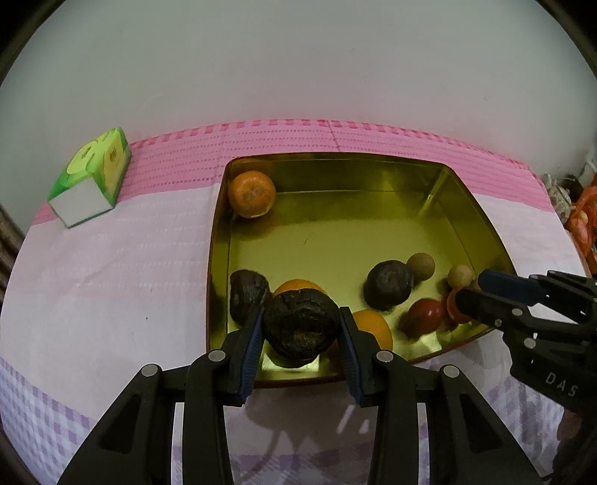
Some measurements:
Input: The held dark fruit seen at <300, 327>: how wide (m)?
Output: Roughly 0.038 m.
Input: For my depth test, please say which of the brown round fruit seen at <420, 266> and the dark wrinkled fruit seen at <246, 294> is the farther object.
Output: The brown round fruit is more distant.
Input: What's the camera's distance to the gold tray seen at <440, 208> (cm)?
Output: Looks like 23.4 cm.
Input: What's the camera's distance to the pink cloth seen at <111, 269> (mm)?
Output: Approximately 172 mm.
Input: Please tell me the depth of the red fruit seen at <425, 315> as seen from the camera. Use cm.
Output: About 14.1 cm.
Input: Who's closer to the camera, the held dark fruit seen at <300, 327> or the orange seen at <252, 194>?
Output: It looks like the held dark fruit is nearer.
